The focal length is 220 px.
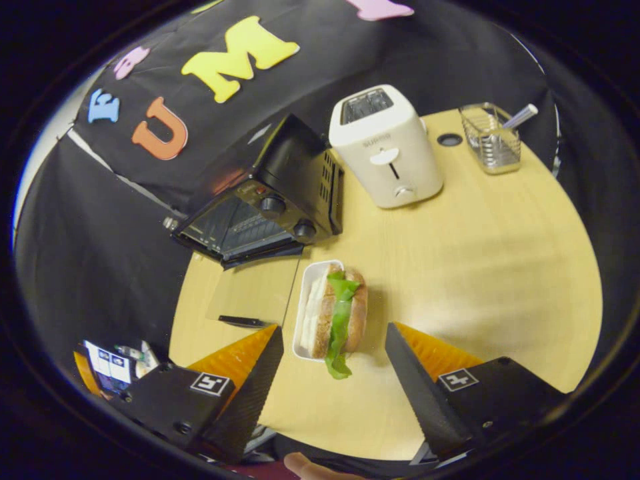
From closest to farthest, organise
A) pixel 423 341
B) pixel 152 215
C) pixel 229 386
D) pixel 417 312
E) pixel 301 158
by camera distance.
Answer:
1. pixel 229 386
2. pixel 423 341
3. pixel 417 312
4. pixel 301 158
5. pixel 152 215

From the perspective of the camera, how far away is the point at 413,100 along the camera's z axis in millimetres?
427

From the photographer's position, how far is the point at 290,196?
287 mm

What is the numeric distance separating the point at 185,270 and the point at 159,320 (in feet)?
1.366

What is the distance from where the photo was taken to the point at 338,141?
247 mm

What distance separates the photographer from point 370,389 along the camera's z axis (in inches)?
7.57

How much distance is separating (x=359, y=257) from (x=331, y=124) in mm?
241

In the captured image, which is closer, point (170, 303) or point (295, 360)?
point (295, 360)

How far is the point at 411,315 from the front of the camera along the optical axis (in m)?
0.226

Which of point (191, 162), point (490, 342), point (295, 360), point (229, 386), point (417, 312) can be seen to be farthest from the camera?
point (191, 162)

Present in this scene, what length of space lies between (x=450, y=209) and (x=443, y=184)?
0.199ft

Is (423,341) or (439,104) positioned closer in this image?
(423,341)

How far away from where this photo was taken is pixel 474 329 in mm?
168

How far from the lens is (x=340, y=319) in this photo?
0.569ft

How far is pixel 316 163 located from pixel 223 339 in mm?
485

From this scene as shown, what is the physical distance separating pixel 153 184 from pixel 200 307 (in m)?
0.647

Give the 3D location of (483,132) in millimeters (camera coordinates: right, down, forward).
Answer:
(224, -172, 191)

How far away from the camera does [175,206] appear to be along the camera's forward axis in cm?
84.1

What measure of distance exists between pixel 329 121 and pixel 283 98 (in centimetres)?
16.2

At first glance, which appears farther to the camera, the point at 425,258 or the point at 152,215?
the point at 152,215

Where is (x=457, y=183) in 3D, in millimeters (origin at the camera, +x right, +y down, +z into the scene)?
(220, -104, 281)

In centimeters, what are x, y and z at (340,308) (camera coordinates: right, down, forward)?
(1.8, 6.7, 17.8)

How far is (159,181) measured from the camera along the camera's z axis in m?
0.702
